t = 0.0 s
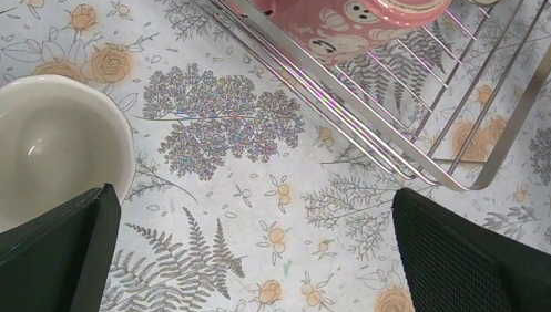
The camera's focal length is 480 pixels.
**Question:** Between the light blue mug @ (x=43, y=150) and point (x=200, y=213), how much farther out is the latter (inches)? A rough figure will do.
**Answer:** Just about 3 inches.

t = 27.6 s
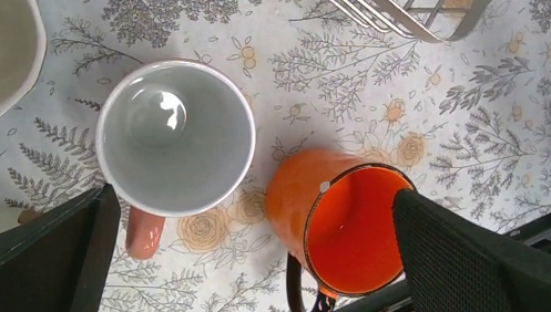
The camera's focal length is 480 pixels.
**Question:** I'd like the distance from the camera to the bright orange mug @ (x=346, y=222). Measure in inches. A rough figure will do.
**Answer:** Somewhere near 15 inches.

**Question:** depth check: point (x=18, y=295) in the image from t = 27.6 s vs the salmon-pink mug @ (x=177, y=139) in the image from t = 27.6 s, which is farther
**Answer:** The salmon-pink mug @ (x=177, y=139) in the image from t = 27.6 s sits farther back.

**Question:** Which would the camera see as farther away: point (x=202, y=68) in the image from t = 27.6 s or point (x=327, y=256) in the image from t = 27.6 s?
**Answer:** Point (x=327, y=256) in the image from t = 27.6 s is deeper.

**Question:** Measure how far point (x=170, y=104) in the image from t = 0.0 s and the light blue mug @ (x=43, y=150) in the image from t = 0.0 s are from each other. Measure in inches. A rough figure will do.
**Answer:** Around 4 inches, point to point.

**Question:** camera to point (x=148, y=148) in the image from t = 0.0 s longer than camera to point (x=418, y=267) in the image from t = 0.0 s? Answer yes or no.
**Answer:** yes

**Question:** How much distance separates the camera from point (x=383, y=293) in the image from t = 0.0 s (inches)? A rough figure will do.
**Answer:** Roughly 16 inches from the viewpoint.

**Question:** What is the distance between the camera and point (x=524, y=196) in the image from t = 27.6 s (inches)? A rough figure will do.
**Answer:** It's about 19 inches away.

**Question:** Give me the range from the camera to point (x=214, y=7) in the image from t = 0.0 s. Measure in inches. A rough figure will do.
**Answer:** Depth: 14 inches.

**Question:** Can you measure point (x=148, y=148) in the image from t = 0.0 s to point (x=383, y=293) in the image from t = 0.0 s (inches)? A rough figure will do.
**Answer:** I'd say 9 inches.

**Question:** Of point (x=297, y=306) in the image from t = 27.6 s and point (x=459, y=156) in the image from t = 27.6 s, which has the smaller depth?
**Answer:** Looks like point (x=297, y=306) in the image from t = 27.6 s.

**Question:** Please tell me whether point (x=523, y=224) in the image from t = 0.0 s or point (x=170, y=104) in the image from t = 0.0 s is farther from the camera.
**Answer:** The farther one is point (x=523, y=224) in the image from t = 0.0 s.

